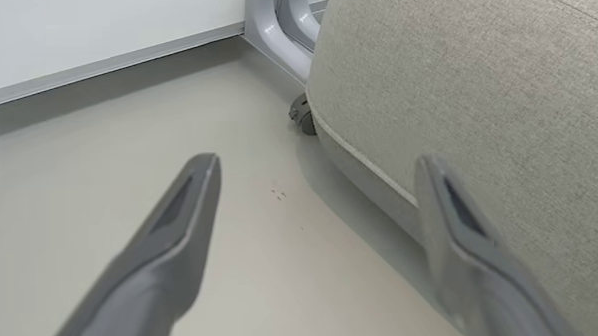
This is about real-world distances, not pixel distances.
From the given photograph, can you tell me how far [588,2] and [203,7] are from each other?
47.9 cm

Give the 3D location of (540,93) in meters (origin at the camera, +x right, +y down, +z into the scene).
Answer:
(0.170, -0.053, 0.338)

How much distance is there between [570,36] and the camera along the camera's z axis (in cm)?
32.5

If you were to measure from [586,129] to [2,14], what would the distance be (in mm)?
542

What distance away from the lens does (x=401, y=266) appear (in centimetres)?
55.7

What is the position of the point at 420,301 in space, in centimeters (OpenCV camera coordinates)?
(13.2, 14.2, 53.0)

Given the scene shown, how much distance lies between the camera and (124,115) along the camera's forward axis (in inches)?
25.83

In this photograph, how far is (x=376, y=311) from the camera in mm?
513

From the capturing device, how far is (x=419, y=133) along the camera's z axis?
424 millimetres

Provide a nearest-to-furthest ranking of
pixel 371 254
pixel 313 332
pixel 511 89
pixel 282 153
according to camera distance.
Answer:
pixel 511 89, pixel 313 332, pixel 371 254, pixel 282 153

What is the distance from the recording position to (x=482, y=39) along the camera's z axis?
1.179 ft

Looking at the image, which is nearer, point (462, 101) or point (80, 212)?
point (462, 101)

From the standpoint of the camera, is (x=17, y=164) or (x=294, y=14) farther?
(x=294, y=14)

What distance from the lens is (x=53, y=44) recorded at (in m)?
0.55

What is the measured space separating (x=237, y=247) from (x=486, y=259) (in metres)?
0.48

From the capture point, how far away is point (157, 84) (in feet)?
2.33

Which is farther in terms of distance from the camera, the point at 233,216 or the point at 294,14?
the point at 294,14

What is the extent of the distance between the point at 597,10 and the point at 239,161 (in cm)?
42.6

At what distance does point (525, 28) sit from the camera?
34.1cm

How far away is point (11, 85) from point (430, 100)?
1.510 feet

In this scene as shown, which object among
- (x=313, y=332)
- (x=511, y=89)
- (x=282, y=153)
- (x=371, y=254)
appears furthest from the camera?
(x=282, y=153)

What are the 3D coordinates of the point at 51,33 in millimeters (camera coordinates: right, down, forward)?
(-277, -152, 541)

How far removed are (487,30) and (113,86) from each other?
0.53 meters
